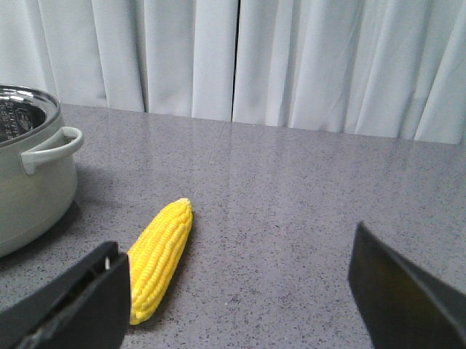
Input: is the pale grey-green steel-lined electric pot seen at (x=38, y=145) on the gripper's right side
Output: no
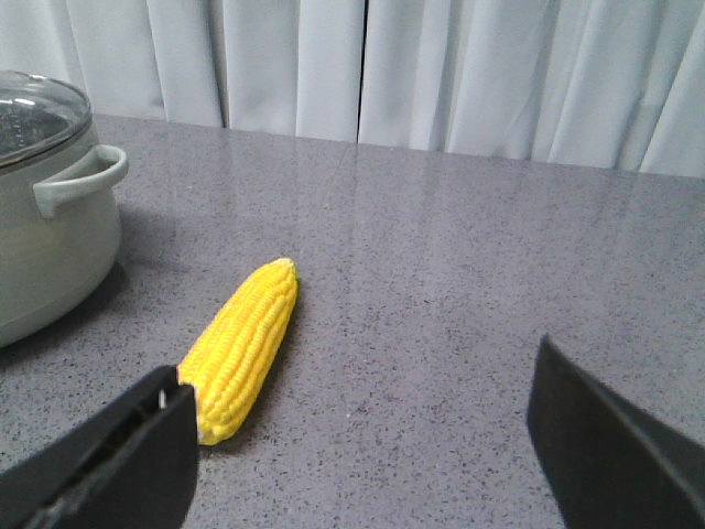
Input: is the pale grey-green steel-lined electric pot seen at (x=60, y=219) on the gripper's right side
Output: no
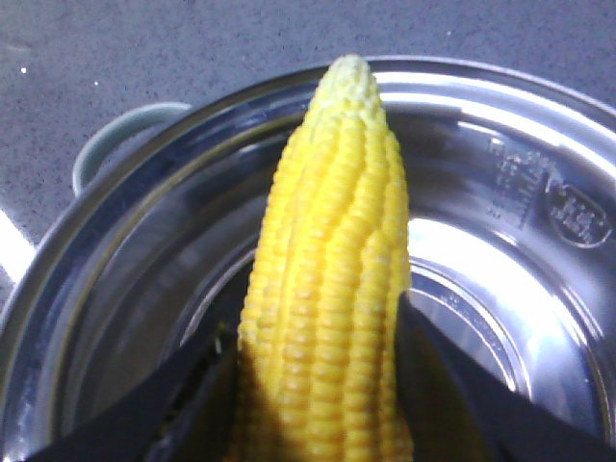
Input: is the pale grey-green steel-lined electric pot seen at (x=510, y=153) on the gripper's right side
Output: yes
